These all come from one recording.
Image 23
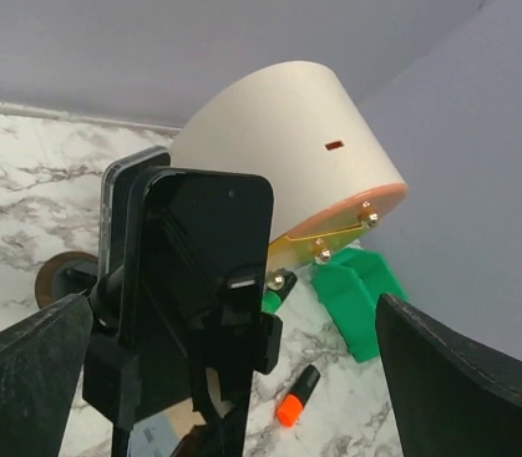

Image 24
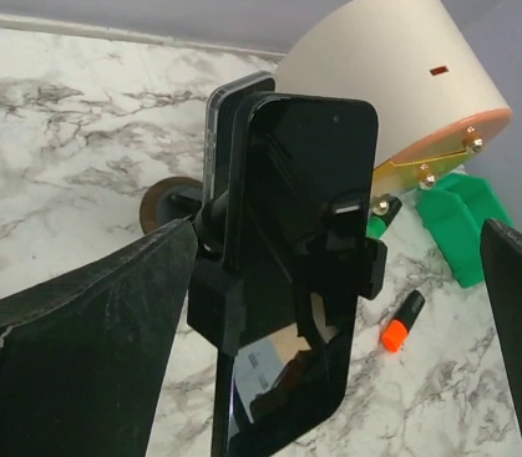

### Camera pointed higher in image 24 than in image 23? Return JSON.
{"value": "no"}

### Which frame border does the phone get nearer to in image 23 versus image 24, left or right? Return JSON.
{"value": "left"}

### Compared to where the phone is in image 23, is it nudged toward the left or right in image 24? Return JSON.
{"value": "right"}

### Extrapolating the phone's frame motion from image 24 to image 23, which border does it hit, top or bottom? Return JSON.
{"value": "bottom"}

